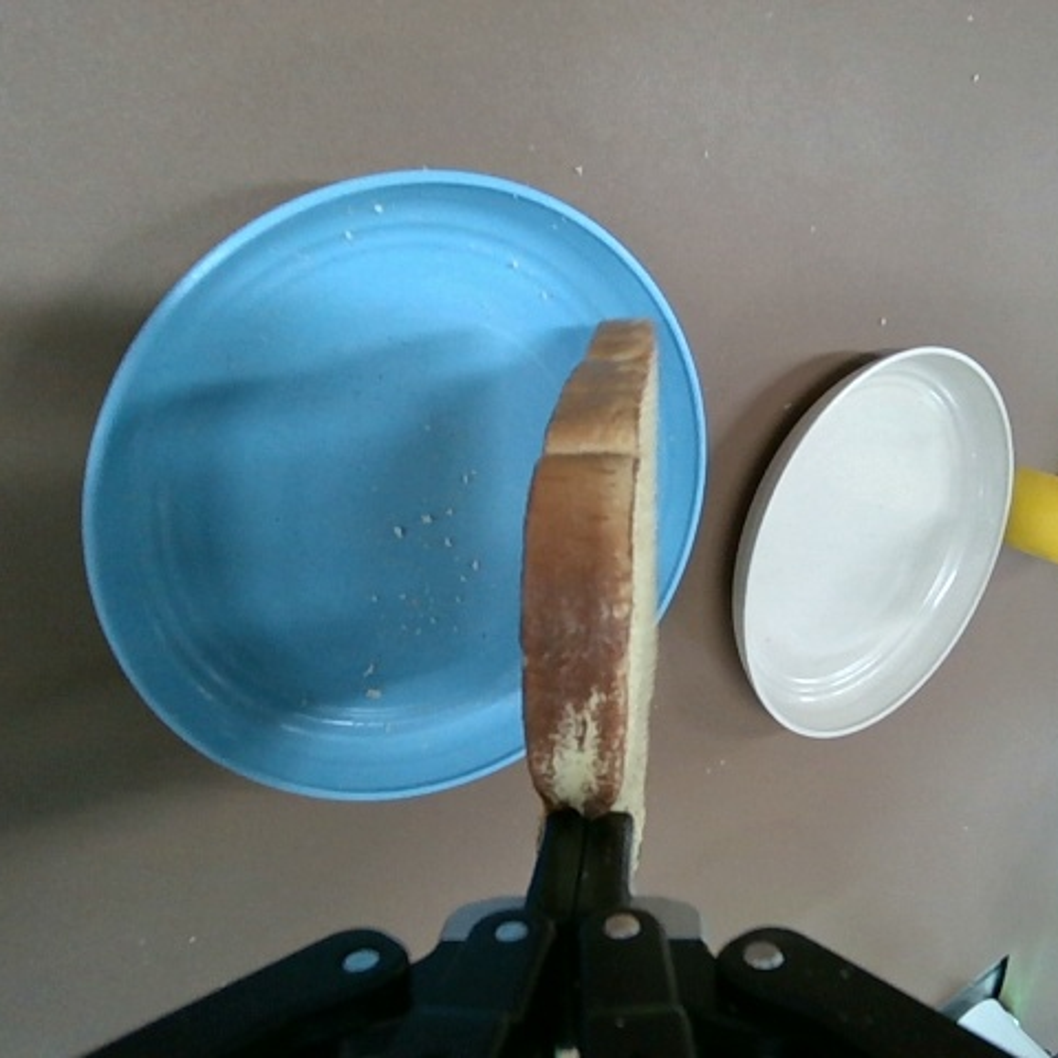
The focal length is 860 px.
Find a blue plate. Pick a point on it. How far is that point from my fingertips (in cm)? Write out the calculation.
Where the fingertips would meet: at (586, 861), depth ≈ 16.4 cm
Blue plate: at (327, 413), depth ≈ 25.4 cm
Forward = object depth - fingertip depth = 25.4 - 16.4 = 9.0 cm
Right of the fingertips ≈ -8.3 cm
Down from the fingertips ≈ -10.0 cm
Distance = √(forward² + right² + down²) = √(9.0² + (-8.3)² + (-10.0)²) = 15.8 cm
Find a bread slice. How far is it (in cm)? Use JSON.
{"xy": [591, 523], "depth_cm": 13.9}
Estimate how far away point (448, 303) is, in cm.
26.4
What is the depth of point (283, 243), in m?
0.224
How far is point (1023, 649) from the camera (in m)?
0.609
